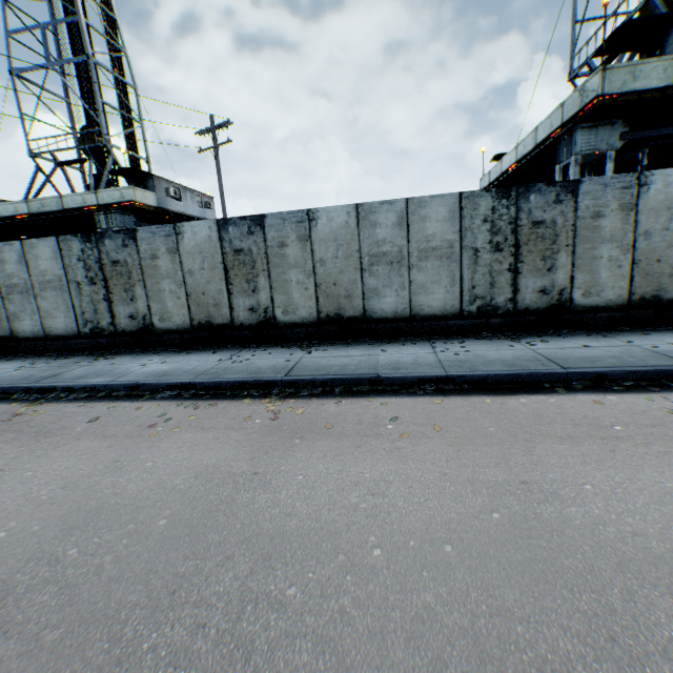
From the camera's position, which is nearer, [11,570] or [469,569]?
[469,569]

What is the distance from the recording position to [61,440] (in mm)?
4859

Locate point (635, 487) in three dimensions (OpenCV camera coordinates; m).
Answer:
(2.66, 1.34, 2.99)

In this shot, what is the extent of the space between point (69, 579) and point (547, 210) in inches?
382

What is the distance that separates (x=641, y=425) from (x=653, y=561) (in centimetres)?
232

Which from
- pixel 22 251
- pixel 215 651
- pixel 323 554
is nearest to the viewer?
pixel 215 651

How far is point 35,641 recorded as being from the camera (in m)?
2.07

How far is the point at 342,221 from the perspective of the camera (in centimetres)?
836

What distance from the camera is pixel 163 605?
2.25 metres

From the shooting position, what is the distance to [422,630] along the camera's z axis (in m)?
1.97

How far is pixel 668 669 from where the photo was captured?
1697mm

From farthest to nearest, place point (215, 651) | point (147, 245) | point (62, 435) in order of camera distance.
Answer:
point (147, 245), point (62, 435), point (215, 651)

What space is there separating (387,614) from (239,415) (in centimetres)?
366

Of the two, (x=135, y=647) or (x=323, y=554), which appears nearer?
(x=135, y=647)

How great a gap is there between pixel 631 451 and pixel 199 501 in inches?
175

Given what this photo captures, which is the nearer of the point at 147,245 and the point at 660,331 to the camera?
the point at 660,331

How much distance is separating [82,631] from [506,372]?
5.77 metres

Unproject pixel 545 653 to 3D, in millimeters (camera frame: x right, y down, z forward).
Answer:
(1120, 1701, 1806)

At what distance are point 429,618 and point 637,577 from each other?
1.40m

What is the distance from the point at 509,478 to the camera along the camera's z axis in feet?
10.6

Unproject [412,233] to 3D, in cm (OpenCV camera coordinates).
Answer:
(185, -249, 817)

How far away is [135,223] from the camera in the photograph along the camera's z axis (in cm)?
1977

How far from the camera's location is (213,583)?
238 cm
